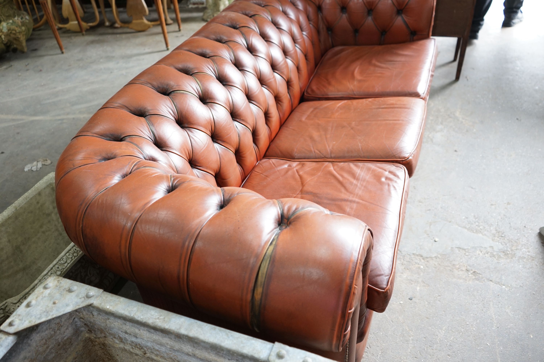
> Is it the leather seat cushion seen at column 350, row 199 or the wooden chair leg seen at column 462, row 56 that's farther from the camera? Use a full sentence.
Checking the leather seat cushion seen at column 350, row 199 against the wooden chair leg seen at column 462, row 56, the farther from the camera turns out to be the wooden chair leg.
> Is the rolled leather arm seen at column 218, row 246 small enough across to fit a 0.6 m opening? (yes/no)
Yes.
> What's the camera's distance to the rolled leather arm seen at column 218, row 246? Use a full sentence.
In camera coordinates, the rolled leather arm seen at column 218, row 246 has a depth of 1.20 m.
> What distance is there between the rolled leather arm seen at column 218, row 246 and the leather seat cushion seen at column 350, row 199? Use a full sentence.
The vector from the rolled leather arm seen at column 218, row 246 to the leather seat cushion seen at column 350, row 199 has a length of 0.66 m.
